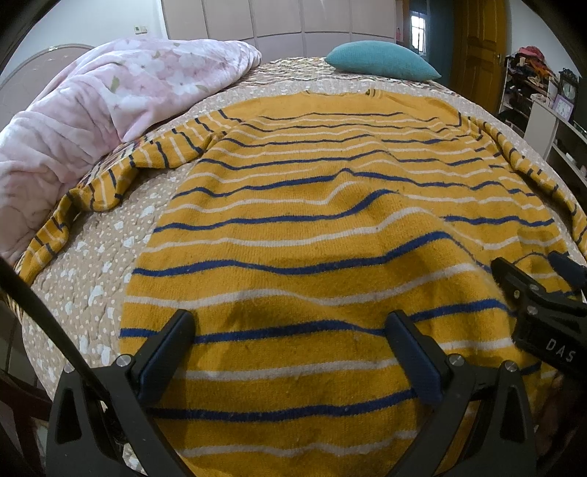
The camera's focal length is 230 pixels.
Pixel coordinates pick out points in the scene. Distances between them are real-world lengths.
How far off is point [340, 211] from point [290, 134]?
5.5 in
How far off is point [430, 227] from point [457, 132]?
10.0 in
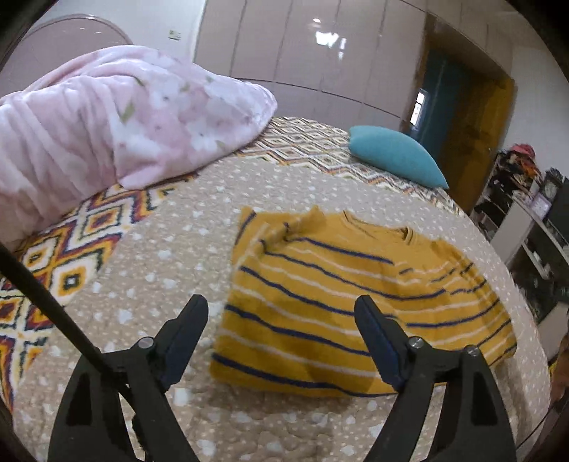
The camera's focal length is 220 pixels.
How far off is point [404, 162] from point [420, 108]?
107.1 in
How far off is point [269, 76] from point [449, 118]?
105.4 in
